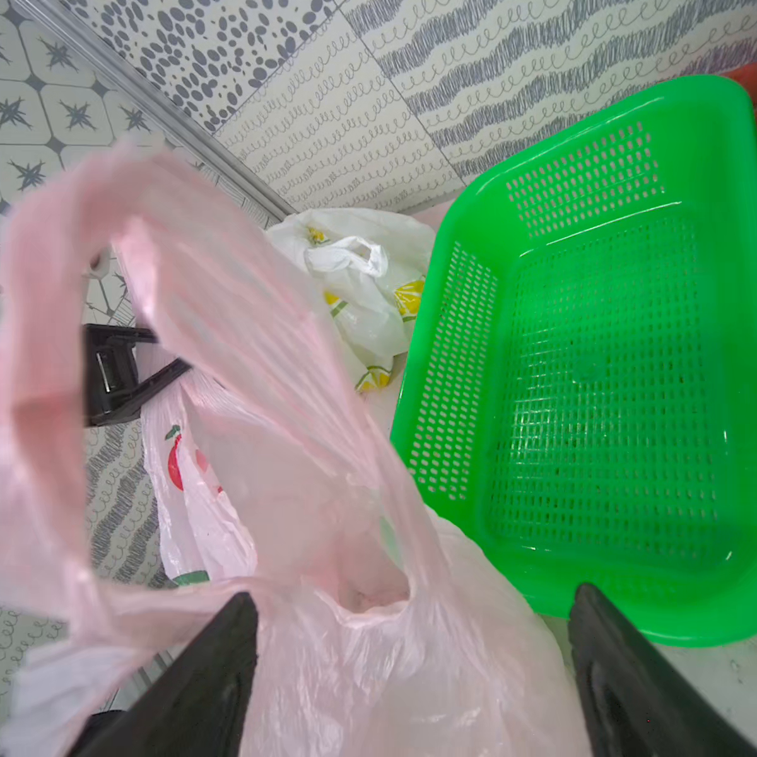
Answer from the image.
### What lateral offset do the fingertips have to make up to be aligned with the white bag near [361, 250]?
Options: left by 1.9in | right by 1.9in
left by 1.9in

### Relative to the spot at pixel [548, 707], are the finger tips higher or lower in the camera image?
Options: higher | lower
higher

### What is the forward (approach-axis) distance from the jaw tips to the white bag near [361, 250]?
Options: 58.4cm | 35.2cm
35.2cm

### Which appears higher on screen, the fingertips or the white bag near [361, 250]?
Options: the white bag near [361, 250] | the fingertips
the white bag near [361, 250]

